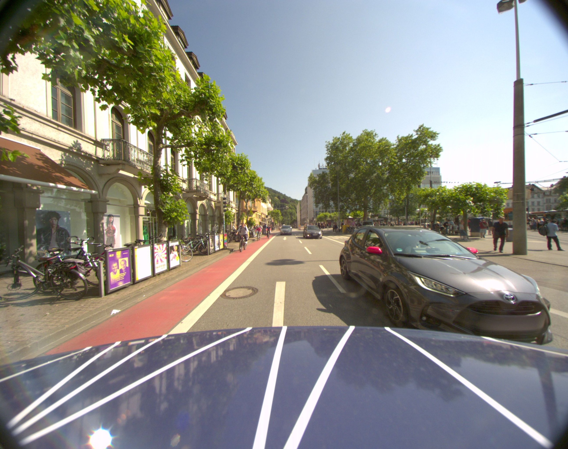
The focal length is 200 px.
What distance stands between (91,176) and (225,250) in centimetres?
718

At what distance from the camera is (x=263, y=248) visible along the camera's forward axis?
14.4 m

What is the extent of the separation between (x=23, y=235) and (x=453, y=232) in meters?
32.9

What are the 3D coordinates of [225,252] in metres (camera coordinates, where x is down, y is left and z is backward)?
(1.54, 3.51, -11.78)

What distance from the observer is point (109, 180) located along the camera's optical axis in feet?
31.4

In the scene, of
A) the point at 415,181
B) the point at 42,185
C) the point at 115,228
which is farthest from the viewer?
the point at 415,181

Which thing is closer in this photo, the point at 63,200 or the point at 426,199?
the point at 63,200

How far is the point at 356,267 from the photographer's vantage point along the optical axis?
4401 mm

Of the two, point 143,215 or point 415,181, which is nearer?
point 143,215

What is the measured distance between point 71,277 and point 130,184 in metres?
8.58

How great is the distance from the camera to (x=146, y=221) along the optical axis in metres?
13.7

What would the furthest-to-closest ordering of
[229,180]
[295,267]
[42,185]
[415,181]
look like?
[415,181]
[229,180]
[295,267]
[42,185]

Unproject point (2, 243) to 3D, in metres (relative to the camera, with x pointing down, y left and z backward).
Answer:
(0.54, 9.18, -6.48)

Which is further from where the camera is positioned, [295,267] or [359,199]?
[359,199]

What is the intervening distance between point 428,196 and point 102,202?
2714 centimetres

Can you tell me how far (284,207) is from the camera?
55435 millimetres

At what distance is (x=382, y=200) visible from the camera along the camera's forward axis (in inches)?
1479

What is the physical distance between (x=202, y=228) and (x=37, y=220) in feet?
50.6

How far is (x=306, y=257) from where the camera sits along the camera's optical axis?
424 inches

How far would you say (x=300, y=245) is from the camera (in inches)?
646

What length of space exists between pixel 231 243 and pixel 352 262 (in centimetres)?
1413

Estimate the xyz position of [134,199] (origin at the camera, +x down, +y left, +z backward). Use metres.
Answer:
(-1.54, 8.46, -11.23)

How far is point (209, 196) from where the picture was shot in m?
19.0
